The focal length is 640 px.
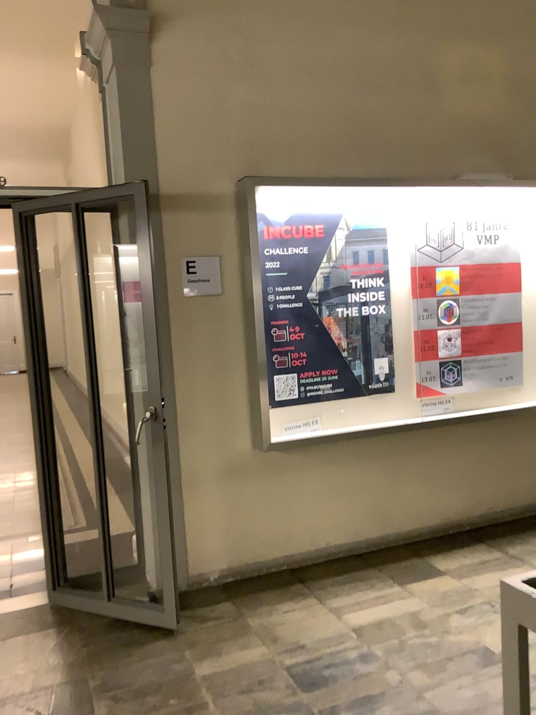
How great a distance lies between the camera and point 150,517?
3.03 m

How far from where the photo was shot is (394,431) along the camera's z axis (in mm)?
3948

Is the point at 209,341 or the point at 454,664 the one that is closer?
the point at 454,664

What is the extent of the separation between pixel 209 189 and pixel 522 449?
2697mm

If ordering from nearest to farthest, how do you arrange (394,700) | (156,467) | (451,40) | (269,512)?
(394,700), (156,467), (269,512), (451,40)

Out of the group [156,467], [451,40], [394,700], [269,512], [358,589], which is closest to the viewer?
[394,700]

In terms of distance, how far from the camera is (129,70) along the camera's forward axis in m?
3.22

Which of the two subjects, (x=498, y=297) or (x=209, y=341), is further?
(x=498, y=297)

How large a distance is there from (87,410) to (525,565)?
8.33ft

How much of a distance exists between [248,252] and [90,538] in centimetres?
175

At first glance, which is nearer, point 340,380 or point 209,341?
point 209,341

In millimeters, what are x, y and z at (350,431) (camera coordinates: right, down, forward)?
(485, 438, 3764)

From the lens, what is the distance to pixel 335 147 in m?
3.69

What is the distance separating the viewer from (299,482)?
373cm

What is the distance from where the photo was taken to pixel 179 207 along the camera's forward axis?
11.1ft

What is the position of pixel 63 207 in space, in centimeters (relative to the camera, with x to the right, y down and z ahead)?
(-101, -74, 315)

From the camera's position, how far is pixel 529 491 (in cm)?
437

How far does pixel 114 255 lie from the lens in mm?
3173

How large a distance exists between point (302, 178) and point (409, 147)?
74 cm

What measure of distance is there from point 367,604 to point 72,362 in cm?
202

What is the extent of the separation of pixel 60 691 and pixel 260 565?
1338mm

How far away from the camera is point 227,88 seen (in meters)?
3.44

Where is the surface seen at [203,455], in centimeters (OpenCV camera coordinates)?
(-35, 54, 351)
